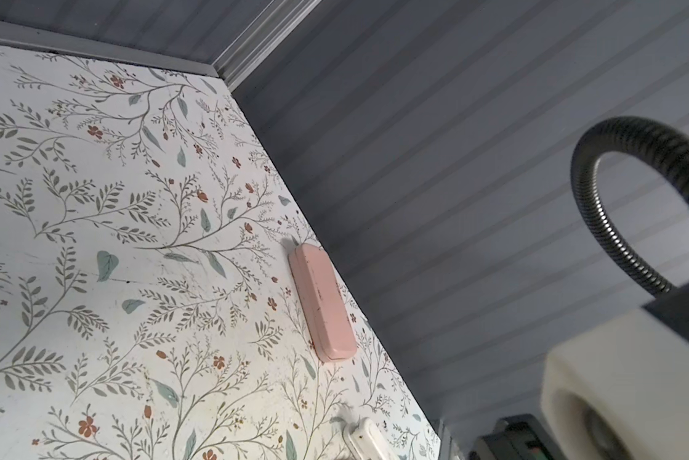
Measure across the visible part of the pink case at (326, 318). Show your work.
Actual span ≈ 16.3 cm
Edges: (304, 243), (339, 360)
Span in pixels = √((339 − 304)² + (360 − 243)²) = 122 px
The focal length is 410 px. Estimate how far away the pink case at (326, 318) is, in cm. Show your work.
Distance = focal length × actual span ÷ span in pixels = 410 × 16.3 ÷ 122 = 54.8 cm
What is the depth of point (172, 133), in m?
0.507
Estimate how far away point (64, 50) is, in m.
0.428
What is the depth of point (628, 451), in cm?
6.2
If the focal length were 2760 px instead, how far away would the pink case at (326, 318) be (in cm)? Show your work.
Distance = focal length × actual span ÷ span in pixels = 2760 × 16.3 ÷ 122 = 368.8 cm
